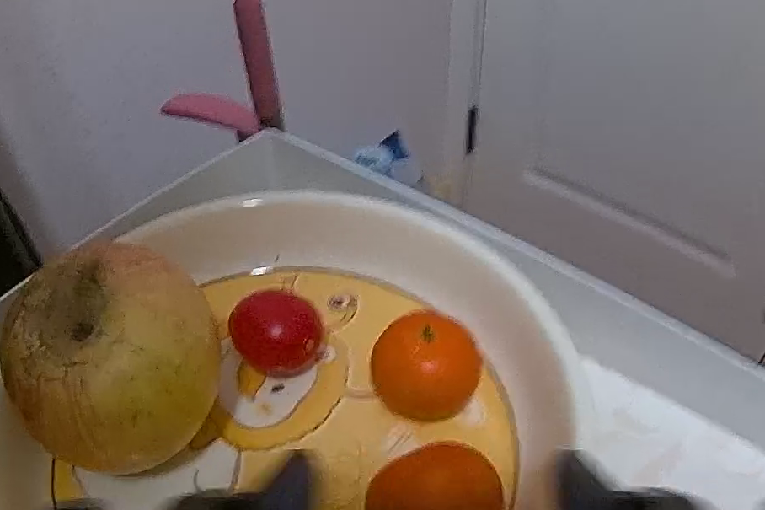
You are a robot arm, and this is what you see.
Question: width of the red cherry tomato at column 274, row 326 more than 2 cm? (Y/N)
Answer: Y

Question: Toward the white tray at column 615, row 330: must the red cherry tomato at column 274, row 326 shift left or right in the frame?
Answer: right

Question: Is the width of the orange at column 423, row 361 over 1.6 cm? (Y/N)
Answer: Y

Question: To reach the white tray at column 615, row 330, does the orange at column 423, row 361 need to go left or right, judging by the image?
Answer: right

